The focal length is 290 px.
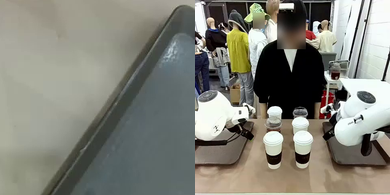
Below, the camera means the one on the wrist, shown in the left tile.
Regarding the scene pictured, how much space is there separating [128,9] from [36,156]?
0.19m

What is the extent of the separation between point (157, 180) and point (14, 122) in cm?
14.4

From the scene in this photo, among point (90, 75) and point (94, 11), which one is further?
point (94, 11)

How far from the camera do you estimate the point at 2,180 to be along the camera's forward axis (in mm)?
226

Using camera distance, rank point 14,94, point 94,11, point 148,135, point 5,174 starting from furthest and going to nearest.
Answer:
point 94,11
point 148,135
point 14,94
point 5,174

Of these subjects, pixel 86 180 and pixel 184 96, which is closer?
pixel 86 180

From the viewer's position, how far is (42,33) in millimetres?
273

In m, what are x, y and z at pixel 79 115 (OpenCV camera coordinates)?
(-0.016, 0.016, 0.262)

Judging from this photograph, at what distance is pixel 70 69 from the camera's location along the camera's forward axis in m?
0.27

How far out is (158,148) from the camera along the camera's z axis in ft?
0.90

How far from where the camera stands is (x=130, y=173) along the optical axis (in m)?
0.26

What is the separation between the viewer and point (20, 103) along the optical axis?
248mm

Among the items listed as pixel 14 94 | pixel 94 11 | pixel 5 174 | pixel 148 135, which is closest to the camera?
pixel 5 174

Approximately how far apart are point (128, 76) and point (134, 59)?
0.069 ft

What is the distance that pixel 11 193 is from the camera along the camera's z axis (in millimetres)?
225

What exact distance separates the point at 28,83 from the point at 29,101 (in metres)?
0.02

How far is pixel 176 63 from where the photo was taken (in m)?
0.31

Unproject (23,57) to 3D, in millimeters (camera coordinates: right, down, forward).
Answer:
(-67, -38, 261)

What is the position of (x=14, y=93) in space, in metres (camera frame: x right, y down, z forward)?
(-0.073, -0.004, 0.249)

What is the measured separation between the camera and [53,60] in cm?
26.9

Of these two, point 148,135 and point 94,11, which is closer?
point 148,135

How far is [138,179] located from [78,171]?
0.207 feet

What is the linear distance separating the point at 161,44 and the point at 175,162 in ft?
0.39
